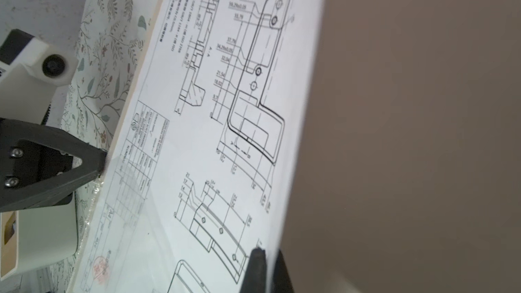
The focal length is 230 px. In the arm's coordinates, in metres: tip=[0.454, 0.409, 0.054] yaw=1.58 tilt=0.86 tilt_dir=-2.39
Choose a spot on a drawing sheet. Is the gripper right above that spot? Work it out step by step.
Drawing sheet: pixel (192, 202)
Where the gripper would land: (287, 249)
Error right in the image ≈ -0.060 m
Error up in the image ≈ 0.016 m
Image right, in the arm's axes = (cos(yaw), sin(yaw)) = (cos(1.58), sin(1.58)) = (-0.009, 1.000)
Image up, in the arm's axes = (-sin(yaw), cos(yaw)) = (-1.000, -0.009)
Move = error right × image right + error up × image up = -0.060 × (-0.009, 1.000) + 0.016 × (-1.000, -0.009) = (-0.015, -0.060) m
Target = tip + move = (0.454, 0.409) + (-0.015, -0.060) = (0.439, 0.349) m
Distance to move = √((-0.015)² + (-0.060)²) = 0.062 m
Lined up (within 0.02 m)? 0.062 ≥ 0.02, so no
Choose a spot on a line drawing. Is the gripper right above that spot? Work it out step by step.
Line drawing: pixel (192, 94)
Where the gripper would land: (287, 249)
Error right in the image ≈ -0.060 m
Error up in the image ≈ 0.078 m
Image right, in the arm's axes = (cos(yaw), sin(yaw)) = (cos(1.58), sin(1.58)) = (-0.009, 1.000)
Image up, in the arm's axes = (-sin(yaw), cos(yaw)) = (-1.000, -0.009)
Move = error right × image right + error up × image up = -0.060 × (-0.009, 1.000) + 0.078 × (-1.000, -0.009) = (-0.077, -0.061) m
Target = tip + move = (0.454, 0.409) + (-0.077, -0.061) = (0.377, 0.348) m
Distance to move = √((-0.077)² + (-0.061)²) = 0.098 m
Lined up (within 0.02 m)? 0.098 ≥ 0.02, so no
